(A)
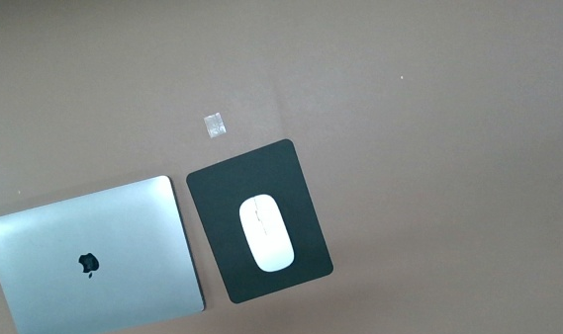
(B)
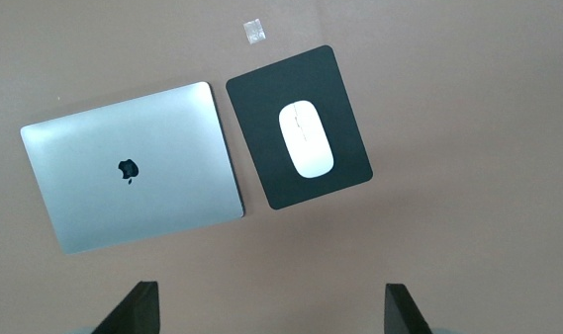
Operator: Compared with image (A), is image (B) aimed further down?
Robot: yes
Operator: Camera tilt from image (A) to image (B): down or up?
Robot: down
